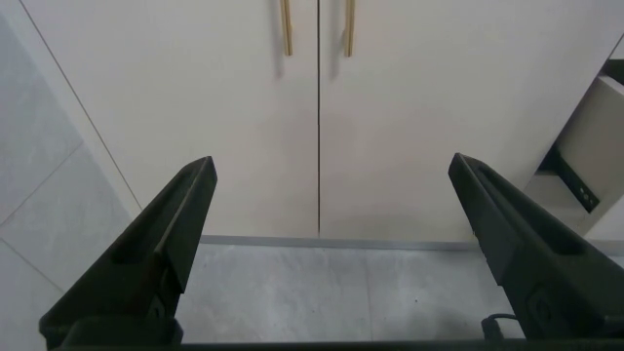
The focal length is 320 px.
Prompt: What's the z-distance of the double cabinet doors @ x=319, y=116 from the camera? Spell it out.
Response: fifty-five centimetres

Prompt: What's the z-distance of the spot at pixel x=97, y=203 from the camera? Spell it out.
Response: sixty-four centimetres

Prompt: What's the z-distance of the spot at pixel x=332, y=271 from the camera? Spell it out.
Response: eighty-seven centimetres

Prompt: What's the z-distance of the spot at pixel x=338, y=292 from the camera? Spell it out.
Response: eighty-two centimetres

